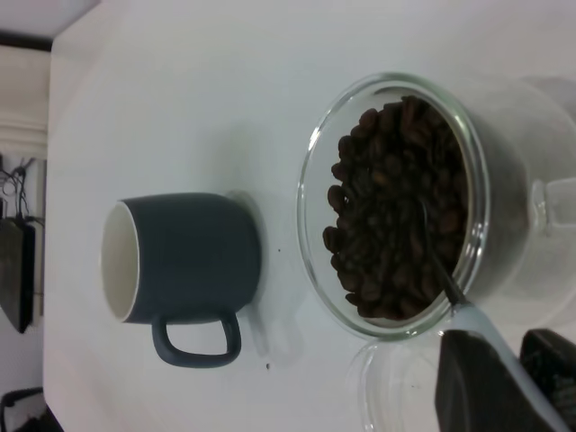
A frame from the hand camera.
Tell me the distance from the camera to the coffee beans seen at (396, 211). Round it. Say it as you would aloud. Nineteen centimetres
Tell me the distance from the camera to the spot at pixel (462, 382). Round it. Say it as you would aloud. Ten centimetres
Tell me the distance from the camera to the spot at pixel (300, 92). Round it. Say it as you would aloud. Thirty-four centimetres
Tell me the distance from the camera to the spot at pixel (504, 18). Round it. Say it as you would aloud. Twenty-two centimetres
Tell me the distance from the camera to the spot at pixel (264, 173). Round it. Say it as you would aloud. Thirty-seven centimetres
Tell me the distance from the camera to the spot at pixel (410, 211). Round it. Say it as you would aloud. Eighteen centimetres
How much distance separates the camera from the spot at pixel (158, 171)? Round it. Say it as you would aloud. Fifty-one centimetres
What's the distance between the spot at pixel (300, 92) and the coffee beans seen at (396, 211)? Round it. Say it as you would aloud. Seventeen centimetres
